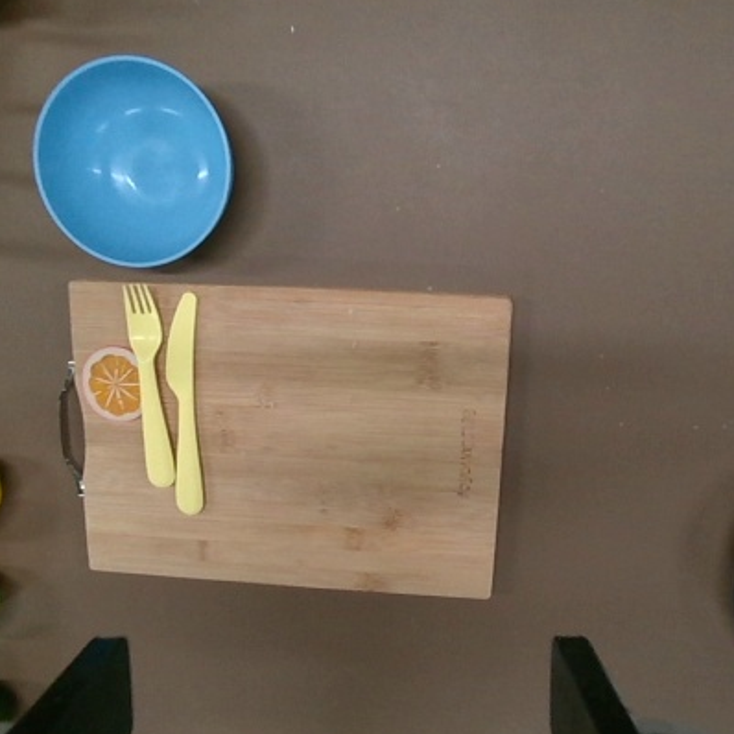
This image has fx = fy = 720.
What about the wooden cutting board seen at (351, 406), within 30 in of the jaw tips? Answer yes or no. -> Yes
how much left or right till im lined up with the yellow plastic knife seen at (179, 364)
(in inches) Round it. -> 6 in to the left
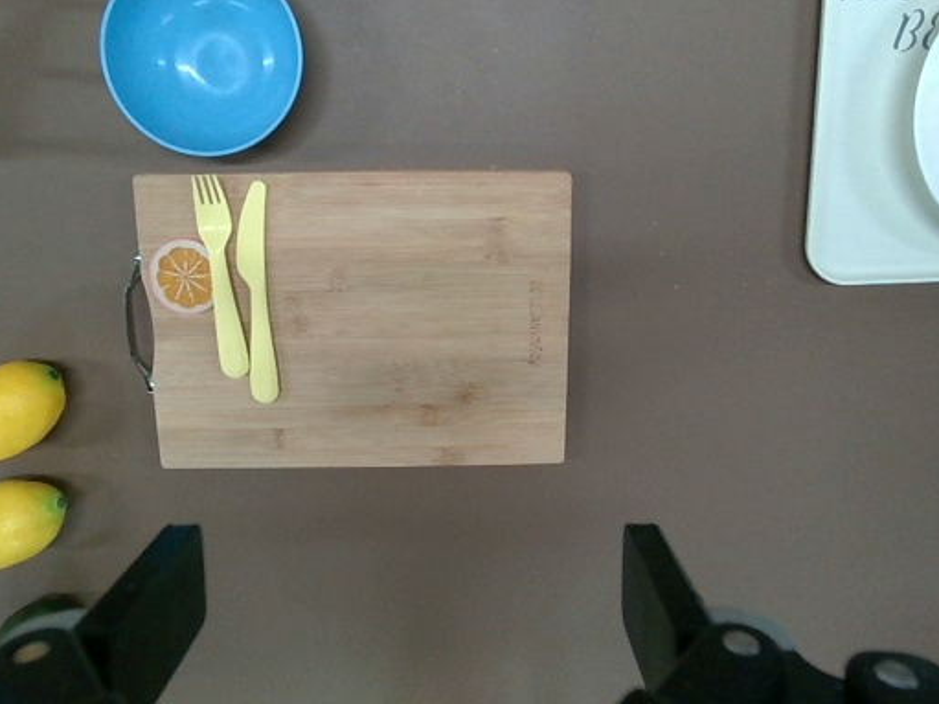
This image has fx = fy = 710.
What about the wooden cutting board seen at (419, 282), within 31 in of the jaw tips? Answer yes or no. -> Yes
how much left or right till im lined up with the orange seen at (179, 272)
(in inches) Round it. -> 8 in to the left
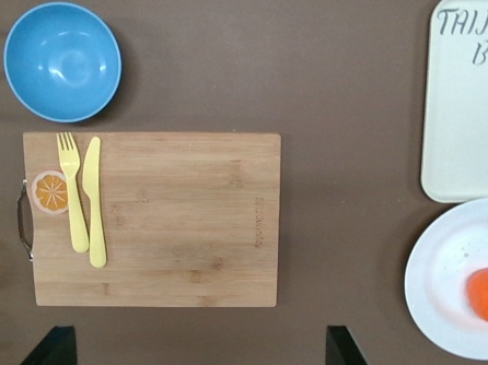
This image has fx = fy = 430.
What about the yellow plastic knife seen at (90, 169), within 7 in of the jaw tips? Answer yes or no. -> No
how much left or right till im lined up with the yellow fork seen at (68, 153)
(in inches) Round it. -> 8 in to the left
